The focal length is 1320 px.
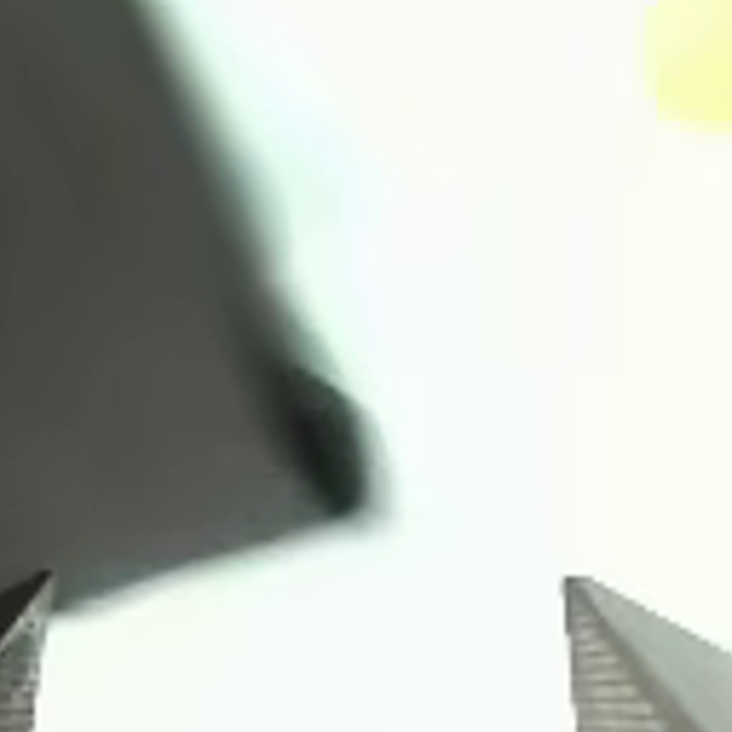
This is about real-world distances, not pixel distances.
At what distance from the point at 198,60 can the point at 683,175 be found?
80mm

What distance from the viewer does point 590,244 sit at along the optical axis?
198 millimetres

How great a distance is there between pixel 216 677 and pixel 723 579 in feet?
0.378

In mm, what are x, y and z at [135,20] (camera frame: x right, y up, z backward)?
(-38, 57, -216)

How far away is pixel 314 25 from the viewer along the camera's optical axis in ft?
0.663

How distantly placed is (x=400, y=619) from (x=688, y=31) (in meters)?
0.122

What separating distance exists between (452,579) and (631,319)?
6.4cm

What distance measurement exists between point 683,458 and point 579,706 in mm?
43

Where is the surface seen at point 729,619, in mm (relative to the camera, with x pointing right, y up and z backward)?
(58, -41, -216)

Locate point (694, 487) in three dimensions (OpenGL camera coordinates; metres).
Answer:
(0.051, -0.019, -0.208)

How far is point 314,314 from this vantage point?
0.226m

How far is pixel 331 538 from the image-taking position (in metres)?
0.248

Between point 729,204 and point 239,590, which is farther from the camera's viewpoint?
point 239,590

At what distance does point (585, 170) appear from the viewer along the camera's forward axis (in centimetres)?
19.3

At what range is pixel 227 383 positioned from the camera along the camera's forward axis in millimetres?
242

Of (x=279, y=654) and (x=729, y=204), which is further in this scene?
(x=279, y=654)

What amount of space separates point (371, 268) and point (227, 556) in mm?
76

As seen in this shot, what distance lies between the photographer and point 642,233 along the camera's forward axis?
0.636ft

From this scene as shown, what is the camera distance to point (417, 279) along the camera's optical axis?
214 millimetres

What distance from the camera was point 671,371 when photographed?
0.661 feet
